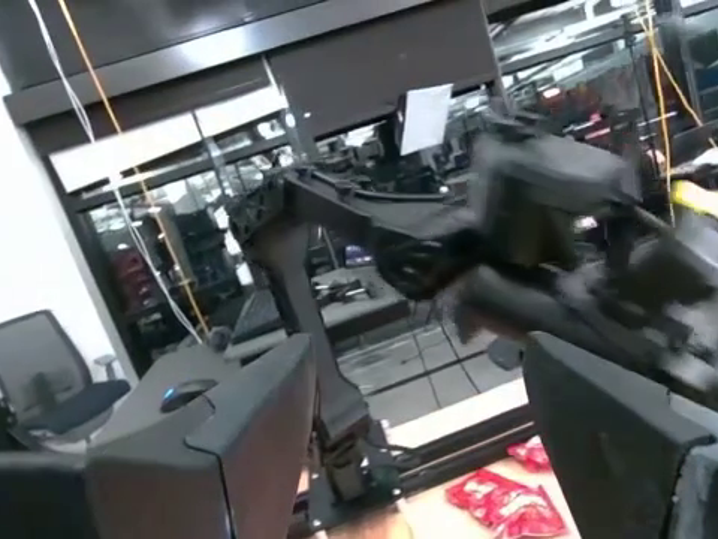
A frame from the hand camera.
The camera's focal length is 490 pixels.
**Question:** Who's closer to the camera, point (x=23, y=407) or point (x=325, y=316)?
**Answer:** point (x=325, y=316)

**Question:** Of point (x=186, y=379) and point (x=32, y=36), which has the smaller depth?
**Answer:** point (x=186, y=379)

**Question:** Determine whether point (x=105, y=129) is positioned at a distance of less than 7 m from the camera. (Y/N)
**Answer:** Y

